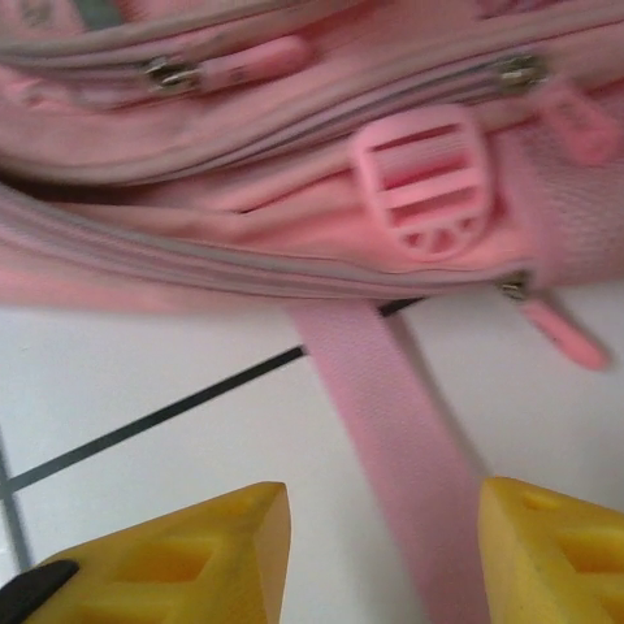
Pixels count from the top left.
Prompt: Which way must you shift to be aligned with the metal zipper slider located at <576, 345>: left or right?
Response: Right

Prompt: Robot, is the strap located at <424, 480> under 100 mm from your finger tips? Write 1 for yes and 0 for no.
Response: 1

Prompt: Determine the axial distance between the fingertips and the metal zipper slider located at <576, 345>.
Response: 0.064 m

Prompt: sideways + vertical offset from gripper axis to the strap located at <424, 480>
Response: Right: 0.013 m; down: 0.032 m

